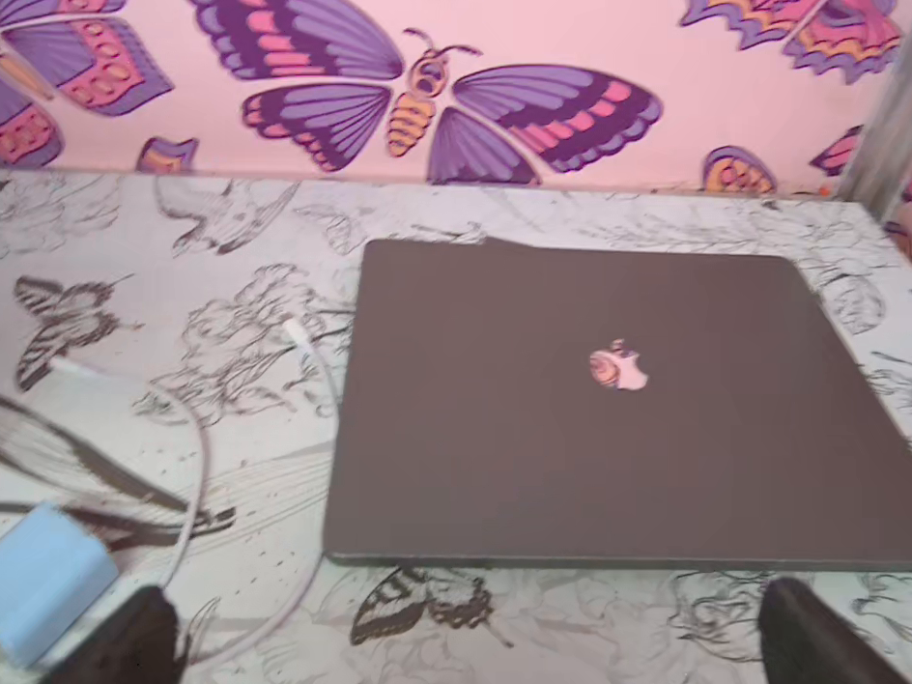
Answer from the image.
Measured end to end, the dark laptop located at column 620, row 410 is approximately 0.30 metres.
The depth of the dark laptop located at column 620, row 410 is 0.35 metres.
